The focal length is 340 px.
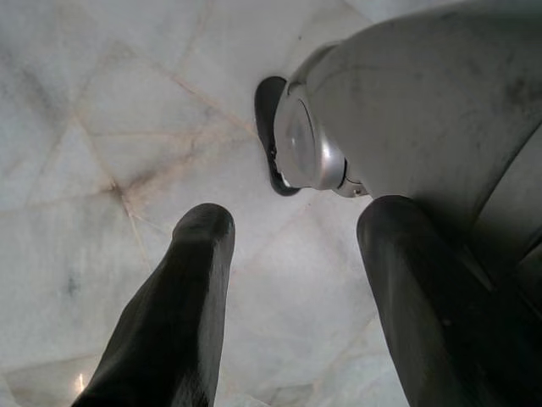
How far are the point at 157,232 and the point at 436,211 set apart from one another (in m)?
0.573

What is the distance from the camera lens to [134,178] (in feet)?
1.901

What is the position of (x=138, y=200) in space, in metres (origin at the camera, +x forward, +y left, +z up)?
(0.591, 0.231, 0.008)

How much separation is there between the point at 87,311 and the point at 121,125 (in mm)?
362

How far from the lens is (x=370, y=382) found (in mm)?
702

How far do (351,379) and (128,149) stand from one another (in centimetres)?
61.8

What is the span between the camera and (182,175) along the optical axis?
580 mm

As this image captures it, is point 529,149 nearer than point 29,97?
Yes

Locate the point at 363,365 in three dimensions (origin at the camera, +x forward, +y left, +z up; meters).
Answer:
(0.690, -0.188, -0.325)

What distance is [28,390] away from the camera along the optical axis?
0.694m

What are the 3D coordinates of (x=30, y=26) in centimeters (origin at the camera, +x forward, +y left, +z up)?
(50.9, 36.2, 26.9)

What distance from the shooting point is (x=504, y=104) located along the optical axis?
0.088m

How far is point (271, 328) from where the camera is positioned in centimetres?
66.1

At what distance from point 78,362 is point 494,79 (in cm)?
81.6

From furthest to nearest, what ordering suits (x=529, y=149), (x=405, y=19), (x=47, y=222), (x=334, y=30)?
(x=47, y=222), (x=334, y=30), (x=405, y=19), (x=529, y=149)

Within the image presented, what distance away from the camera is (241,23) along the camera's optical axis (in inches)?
20.28

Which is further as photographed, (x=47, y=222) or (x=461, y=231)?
(x=47, y=222)

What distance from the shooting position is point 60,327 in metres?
0.656

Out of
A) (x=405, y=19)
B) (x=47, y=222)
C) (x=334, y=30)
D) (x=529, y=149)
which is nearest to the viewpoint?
(x=529, y=149)

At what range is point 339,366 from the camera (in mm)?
686

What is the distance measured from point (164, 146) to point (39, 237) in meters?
0.288

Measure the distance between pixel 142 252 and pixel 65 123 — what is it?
9.85 inches
